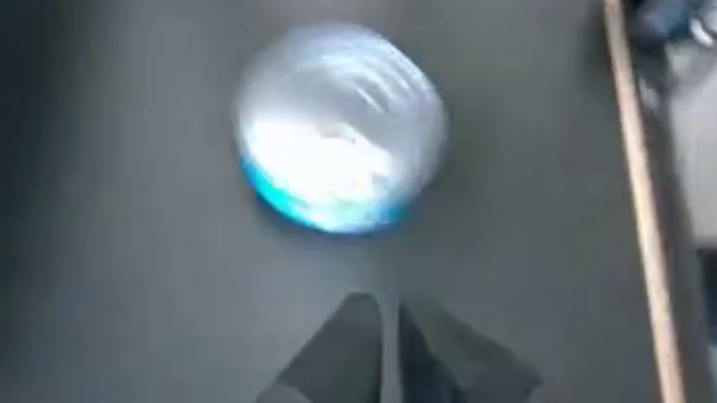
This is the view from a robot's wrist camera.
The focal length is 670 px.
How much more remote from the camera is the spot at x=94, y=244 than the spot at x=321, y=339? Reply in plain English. The distance from the camera to the spot at x=94, y=244 exceeds that to the spot at x=321, y=339 by 20.9 centimeters.
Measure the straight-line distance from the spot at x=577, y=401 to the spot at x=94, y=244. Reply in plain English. The Euclidean distance from the spot at x=577, y=401 to the spot at x=94, y=244 measures 22.7 centimeters.
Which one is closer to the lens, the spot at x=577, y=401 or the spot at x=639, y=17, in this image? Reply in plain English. Out of the spot at x=577, y=401 and the spot at x=639, y=17, closest to the camera is the spot at x=577, y=401.
